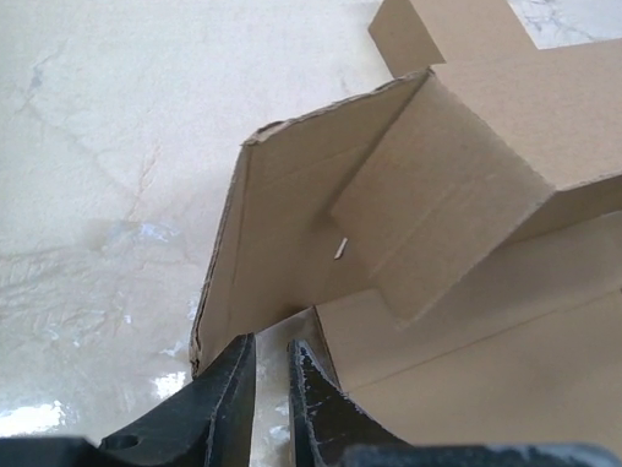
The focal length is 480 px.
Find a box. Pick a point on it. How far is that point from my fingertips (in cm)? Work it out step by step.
Where the fingertips would meet: pixel (271, 351), depth ≈ 14.8 cm
Box: pixel (438, 17), depth ≈ 35.7 cm
Forward = object depth - fingertip depth = 35.7 - 14.8 = 20.9 cm
Right of the fingertips ≈ 11.4 cm
Down from the fingertips ≈ -21.6 cm
Total distance = √(forward² + right² + down²) = √(20.9² + 11.4² + (-21.6)²) = 32.1 cm
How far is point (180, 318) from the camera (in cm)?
28.5
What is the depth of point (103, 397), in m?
0.259
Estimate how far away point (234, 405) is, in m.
0.096
